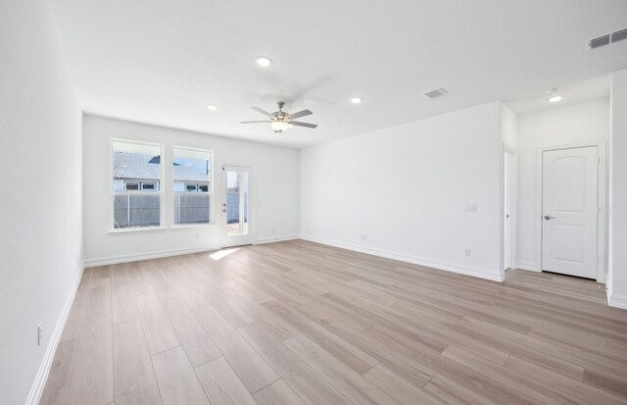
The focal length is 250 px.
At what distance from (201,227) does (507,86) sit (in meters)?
6.29

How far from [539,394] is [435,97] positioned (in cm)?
360

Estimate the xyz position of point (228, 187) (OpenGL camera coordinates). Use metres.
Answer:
(-2.18, 0.38, -6.42)

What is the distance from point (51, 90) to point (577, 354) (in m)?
5.05

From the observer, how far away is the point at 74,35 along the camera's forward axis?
239cm

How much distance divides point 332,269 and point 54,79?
14.0 ft

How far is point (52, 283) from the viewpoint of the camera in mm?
2191

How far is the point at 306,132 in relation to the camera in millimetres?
5859

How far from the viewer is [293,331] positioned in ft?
8.04

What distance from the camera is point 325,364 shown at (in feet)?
6.47

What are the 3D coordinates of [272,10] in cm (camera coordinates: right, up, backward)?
(-34, 159, -206)

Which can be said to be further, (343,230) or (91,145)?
(343,230)

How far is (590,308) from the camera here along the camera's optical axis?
9.76 feet

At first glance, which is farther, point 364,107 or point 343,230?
point 343,230

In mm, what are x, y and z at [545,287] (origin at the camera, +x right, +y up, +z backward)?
(3388, -1246, -3643)

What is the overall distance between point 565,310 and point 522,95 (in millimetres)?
2965

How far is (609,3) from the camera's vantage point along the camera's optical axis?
6.52ft

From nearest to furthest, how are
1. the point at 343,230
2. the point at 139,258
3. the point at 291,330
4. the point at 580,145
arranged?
1. the point at 291,330
2. the point at 580,145
3. the point at 139,258
4. the point at 343,230

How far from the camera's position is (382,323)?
2.62 metres

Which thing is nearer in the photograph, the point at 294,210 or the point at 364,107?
the point at 364,107

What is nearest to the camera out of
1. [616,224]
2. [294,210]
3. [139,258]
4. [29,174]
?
[29,174]

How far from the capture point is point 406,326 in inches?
101

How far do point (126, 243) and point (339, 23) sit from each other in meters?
5.41
